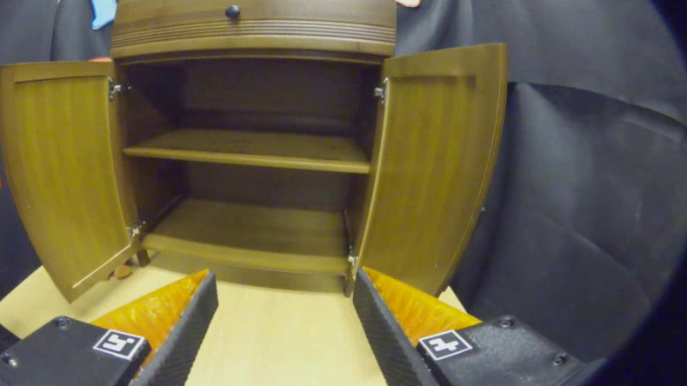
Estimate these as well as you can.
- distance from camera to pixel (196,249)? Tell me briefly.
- Roughly 48.5 centimetres from the viewpoint.
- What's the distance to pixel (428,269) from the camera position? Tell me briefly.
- 26.3 centimetres or so.
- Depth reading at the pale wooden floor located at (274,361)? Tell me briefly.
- Maybe 35.5 centimetres.
